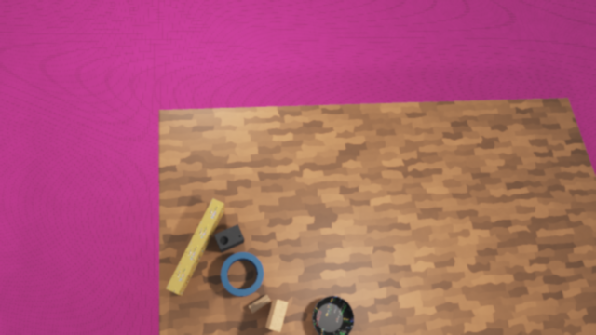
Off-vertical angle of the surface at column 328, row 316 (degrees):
90°
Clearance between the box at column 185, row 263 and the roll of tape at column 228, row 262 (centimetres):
6.3 centimeters
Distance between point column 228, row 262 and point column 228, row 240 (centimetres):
5.5 centimeters
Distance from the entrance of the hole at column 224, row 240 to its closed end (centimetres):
1.3 centimeters
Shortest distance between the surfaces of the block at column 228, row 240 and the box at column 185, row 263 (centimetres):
1.0 centimeters
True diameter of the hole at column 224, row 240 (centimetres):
2.1 centimeters
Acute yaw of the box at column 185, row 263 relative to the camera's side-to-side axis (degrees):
67°
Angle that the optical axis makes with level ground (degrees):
69°
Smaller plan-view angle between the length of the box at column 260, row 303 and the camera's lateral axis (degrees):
32°
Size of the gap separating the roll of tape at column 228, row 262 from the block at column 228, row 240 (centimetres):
2.2 centimeters
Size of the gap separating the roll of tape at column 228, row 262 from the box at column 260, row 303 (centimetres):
2.1 centimeters
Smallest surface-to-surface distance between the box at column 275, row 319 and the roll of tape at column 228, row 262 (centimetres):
4.9 centimeters
